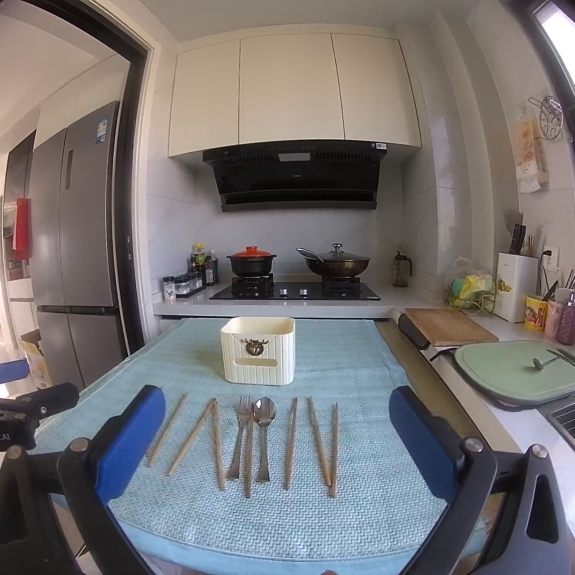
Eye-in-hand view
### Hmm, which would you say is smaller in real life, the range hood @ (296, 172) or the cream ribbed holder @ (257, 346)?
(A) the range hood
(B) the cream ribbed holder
(B) the cream ribbed holder

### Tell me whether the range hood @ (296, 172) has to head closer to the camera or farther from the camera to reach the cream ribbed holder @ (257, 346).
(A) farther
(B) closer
(B) closer

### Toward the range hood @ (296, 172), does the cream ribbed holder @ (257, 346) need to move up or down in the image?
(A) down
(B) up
(B) up

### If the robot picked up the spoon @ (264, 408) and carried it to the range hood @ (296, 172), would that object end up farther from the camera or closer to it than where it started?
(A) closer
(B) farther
(B) farther

